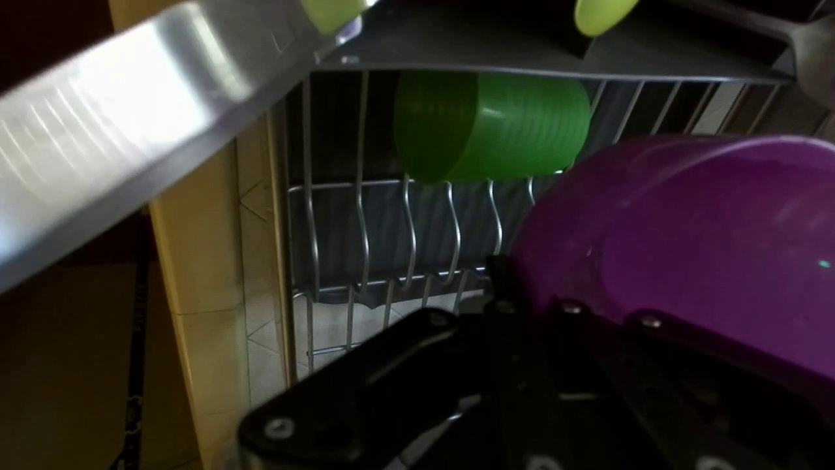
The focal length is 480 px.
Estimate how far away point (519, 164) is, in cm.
23.8
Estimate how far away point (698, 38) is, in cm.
20.9
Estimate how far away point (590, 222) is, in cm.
12.6
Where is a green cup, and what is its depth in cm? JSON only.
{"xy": [494, 126], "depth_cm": 20.8}
